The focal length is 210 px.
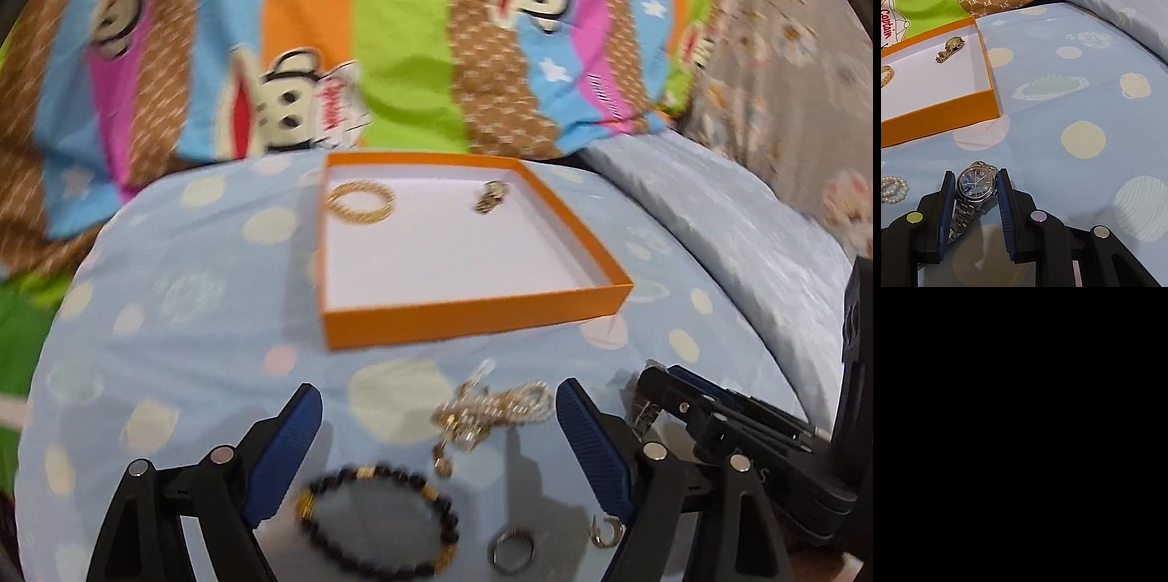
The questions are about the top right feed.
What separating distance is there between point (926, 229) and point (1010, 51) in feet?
0.77

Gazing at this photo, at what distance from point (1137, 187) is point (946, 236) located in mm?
124

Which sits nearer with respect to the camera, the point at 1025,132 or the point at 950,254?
the point at 950,254

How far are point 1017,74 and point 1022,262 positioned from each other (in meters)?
0.19

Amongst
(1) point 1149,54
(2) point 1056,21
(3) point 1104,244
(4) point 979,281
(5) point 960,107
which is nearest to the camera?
(3) point 1104,244

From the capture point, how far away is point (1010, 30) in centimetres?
28.7

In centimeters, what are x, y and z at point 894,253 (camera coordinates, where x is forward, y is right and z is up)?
(5.3, -4.1, -3.9)

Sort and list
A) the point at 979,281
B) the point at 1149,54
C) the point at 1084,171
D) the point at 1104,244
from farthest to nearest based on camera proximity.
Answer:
1. the point at 1149,54
2. the point at 1084,171
3. the point at 979,281
4. the point at 1104,244

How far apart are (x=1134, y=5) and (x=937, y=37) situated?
324mm

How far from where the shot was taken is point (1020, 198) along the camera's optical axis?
0.328 ft

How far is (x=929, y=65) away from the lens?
0.26m

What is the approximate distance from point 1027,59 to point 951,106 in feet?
0.38

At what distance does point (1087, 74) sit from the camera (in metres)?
0.20

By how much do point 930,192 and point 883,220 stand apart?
0.05 metres

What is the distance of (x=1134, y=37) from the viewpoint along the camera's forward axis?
0.23m

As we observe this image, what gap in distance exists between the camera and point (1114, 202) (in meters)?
0.13

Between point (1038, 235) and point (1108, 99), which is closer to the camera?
point (1038, 235)

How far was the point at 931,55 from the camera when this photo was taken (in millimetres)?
275

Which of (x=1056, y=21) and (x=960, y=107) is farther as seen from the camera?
(x=1056, y=21)

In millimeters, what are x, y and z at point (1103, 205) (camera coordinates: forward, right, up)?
(127, 54, -40)

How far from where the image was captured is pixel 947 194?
0.10 m

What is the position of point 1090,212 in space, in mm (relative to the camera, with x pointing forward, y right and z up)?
(126, 44, -44)

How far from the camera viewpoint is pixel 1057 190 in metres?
0.14
